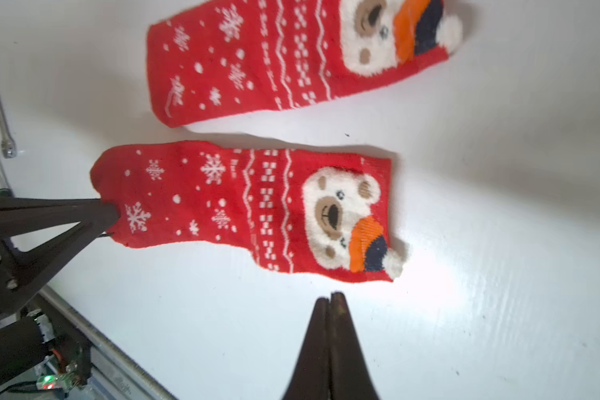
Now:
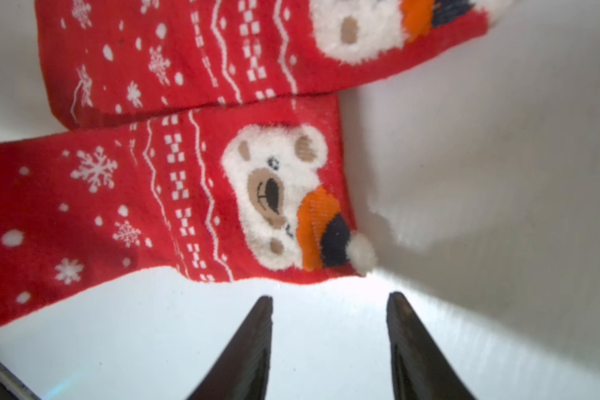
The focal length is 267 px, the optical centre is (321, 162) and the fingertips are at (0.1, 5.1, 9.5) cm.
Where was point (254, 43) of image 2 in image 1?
[304, 62]
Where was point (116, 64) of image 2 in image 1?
[203, 75]
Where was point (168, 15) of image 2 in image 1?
[245, 43]
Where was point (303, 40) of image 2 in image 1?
[335, 61]
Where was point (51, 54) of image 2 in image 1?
[155, 68]
